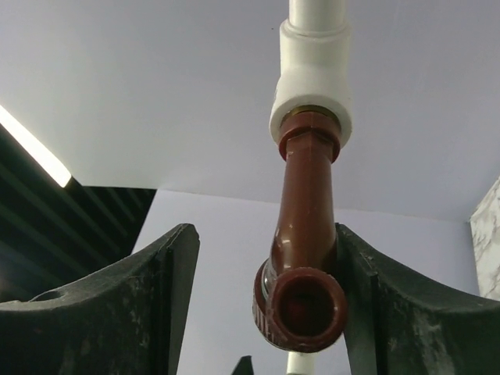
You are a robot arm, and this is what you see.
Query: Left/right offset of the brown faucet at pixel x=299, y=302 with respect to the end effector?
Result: Estimate: 1.1 cm right.
